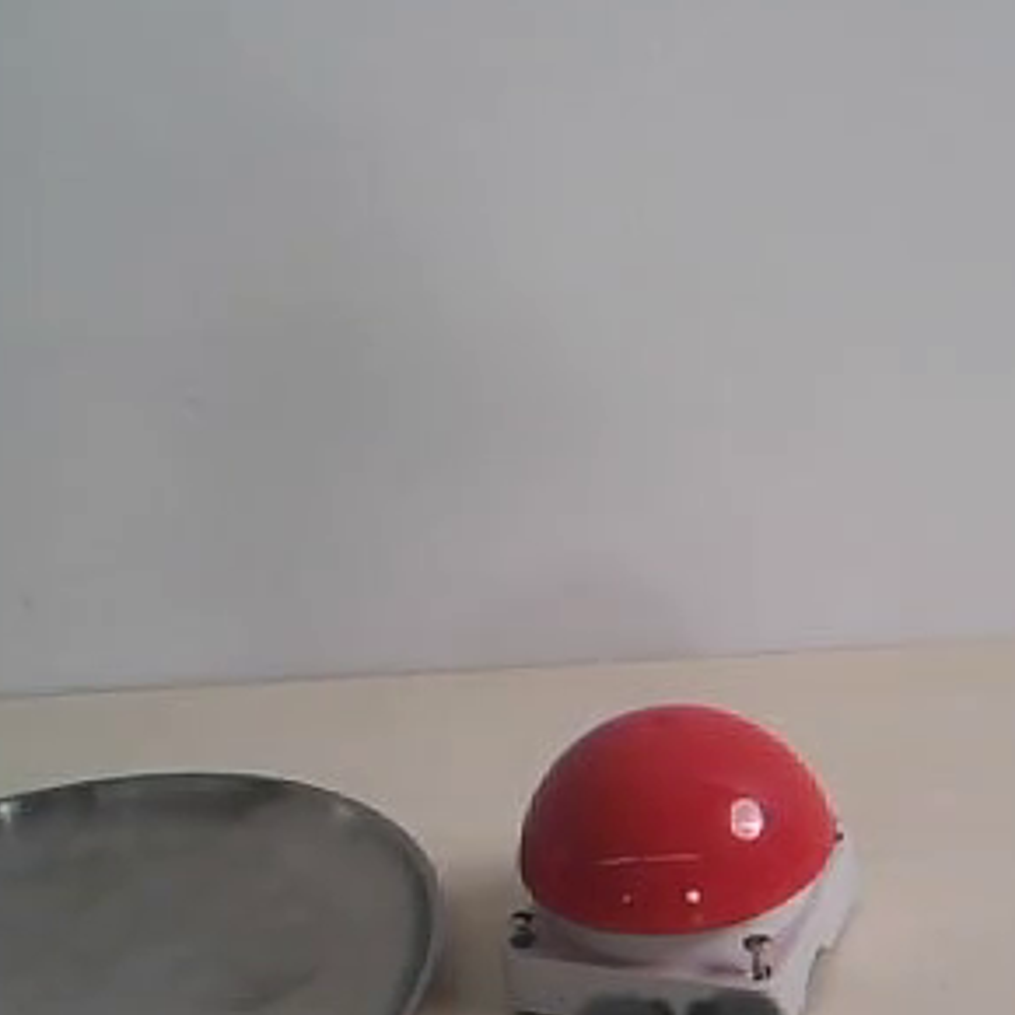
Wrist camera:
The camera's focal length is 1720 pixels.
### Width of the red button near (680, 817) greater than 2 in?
yes

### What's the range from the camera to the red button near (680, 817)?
~46.5 cm

